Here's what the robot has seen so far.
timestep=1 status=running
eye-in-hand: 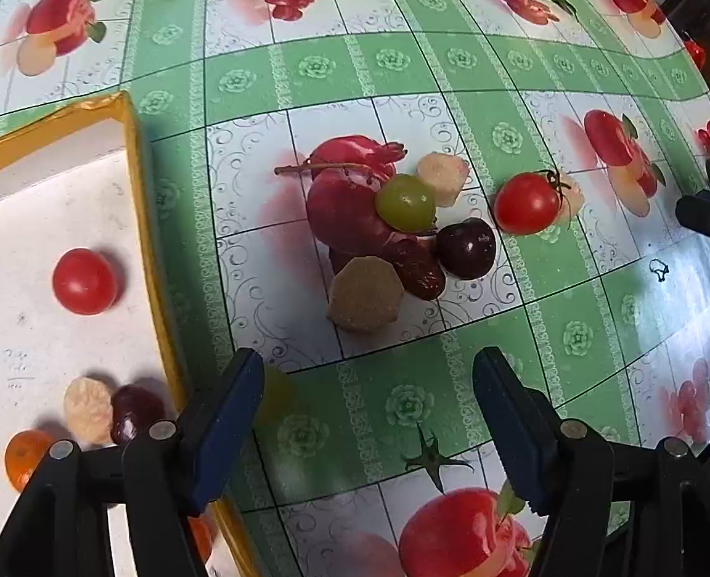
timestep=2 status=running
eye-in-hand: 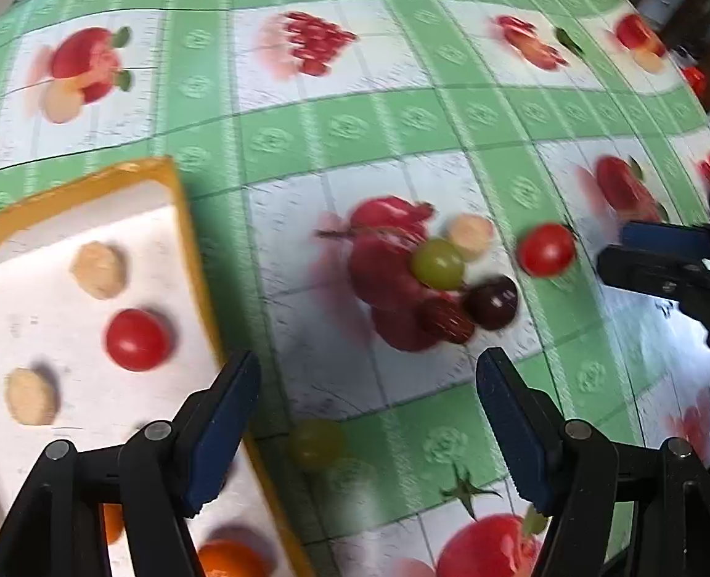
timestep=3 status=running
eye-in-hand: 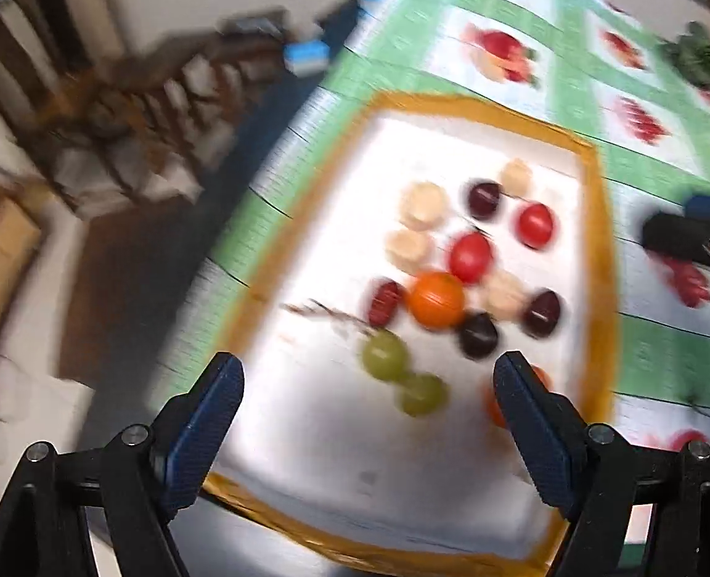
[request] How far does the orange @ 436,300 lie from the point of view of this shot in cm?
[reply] 19.5
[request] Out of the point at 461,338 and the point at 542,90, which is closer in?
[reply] point at 461,338
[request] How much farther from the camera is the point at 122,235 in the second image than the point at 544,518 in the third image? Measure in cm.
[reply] 2.5
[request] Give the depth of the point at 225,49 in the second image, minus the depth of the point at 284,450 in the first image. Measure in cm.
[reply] 8.7
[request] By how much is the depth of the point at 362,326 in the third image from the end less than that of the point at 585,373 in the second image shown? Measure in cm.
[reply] 3.7
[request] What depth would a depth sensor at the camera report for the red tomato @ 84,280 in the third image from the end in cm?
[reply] 13.3
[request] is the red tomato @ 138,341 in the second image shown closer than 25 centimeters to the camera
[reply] yes
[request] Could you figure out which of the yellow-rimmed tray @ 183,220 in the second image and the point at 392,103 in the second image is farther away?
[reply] point at 392,103 in the second image
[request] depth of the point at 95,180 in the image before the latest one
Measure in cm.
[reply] 14.9
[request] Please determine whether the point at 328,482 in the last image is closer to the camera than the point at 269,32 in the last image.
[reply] yes
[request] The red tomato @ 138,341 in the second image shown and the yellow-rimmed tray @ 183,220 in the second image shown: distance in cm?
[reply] 5.8
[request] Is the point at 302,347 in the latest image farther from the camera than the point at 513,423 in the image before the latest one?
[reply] yes
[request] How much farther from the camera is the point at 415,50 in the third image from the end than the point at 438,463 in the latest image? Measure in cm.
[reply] 3.1
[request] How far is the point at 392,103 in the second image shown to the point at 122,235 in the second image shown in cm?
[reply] 19.1
